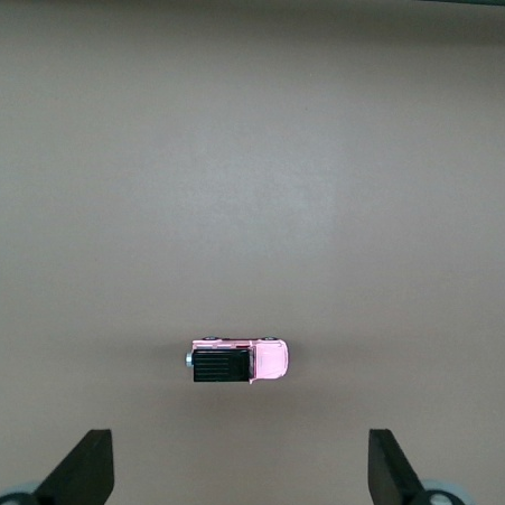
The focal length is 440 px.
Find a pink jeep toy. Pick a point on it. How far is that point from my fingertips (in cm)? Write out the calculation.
Where the fingertips would meet: at (241, 437), depth ≈ 16.4 cm
Pink jeep toy: at (216, 358), depth ≈ 54.2 cm
Forward = object depth - fingertip depth = 54.2 - 16.4 = 37.8 cm
Right of the fingertips ≈ -5.5 cm
Down from the fingertips ≈ 4.4 cm
Straight-line distance = √(forward² + right² + down²) = √(37.8² + (-5.5)² + 4.4²) = 38.5 cm
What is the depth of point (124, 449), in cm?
59.3
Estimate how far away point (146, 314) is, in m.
0.586
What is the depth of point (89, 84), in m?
0.567
